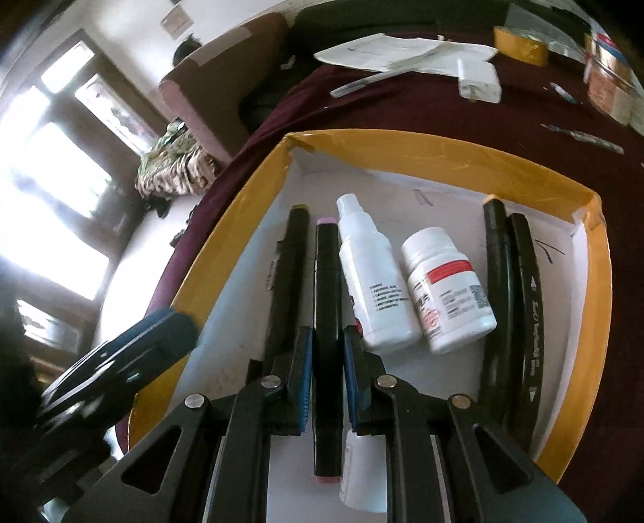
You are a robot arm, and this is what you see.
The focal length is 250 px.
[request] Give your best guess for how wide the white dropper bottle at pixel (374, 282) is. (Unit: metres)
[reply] About 0.025 m
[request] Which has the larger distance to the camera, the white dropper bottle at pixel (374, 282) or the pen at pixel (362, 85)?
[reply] The pen
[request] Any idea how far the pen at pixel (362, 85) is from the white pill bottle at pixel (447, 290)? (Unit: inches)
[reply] About 11.1 in
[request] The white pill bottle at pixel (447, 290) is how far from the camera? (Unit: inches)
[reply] About 3.6 in
